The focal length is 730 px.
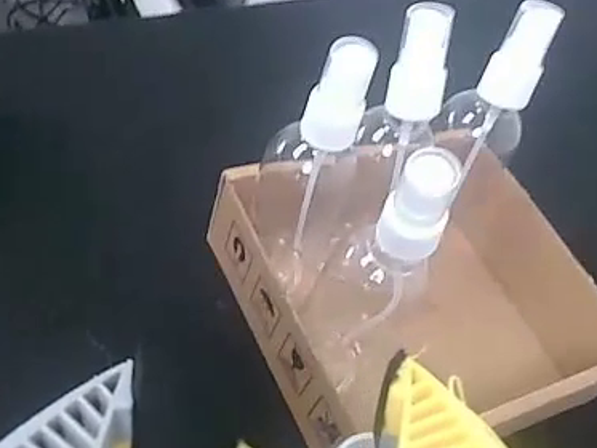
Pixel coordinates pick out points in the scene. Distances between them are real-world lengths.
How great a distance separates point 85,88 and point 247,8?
14.1cm

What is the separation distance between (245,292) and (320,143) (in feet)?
0.312

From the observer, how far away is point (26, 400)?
1.023 ft

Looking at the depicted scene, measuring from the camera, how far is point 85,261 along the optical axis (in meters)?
0.365

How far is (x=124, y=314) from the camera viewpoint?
351 mm

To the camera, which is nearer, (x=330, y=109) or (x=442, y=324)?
(x=330, y=109)

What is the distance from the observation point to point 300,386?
330mm

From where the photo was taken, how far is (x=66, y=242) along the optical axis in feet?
1.210

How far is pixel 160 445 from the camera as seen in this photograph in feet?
1.032

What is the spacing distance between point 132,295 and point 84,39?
193 millimetres

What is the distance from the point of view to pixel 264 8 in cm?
52.3

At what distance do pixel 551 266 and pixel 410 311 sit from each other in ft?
0.245

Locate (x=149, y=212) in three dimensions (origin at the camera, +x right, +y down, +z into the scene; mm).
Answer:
(-81, -7, 393)

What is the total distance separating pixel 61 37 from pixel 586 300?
34.1 centimetres

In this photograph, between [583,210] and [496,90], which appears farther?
[583,210]

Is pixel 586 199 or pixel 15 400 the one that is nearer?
pixel 15 400

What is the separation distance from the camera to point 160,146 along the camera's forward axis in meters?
0.423

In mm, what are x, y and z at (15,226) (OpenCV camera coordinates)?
(-147, 1, 367)

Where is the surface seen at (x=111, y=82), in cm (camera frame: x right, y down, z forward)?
(-11.5, -8.7, 44.5)

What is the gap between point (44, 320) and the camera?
33.8 centimetres

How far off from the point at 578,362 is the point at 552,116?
21.9 cm
